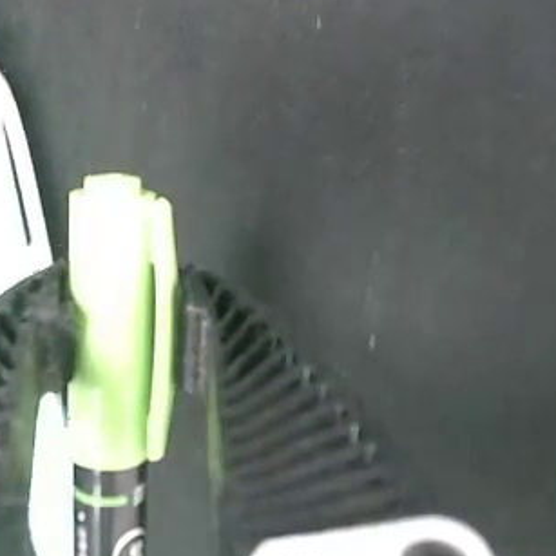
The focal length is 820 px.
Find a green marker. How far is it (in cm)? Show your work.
Pixel: (124, 256)
Endpoints: (67, 398), (172, 399)
Span in the image = √((172 - 67)² + (399 - 398)²) = 105 px
Real span ≈ 1.6 cm
Depth = focal length × real span / span in the image = 820 × 1.6 / 105 = 12.5 cm
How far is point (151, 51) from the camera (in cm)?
15.1
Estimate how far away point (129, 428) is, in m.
0.126
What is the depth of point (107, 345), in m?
0.123
